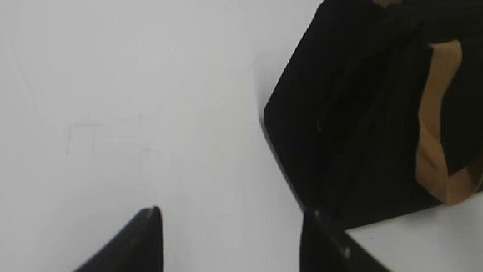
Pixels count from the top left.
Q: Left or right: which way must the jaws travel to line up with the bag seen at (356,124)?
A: Right!
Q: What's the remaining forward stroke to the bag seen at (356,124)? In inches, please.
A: The bag seen at (356,124): 8.5 in.
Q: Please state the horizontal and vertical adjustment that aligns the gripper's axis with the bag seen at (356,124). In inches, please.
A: The gripper should go 4.1 in to the right and 1.7 in down.
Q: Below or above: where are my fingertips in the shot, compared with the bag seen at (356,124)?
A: In the shot, the fingertips are below the bag seen at (356,124).
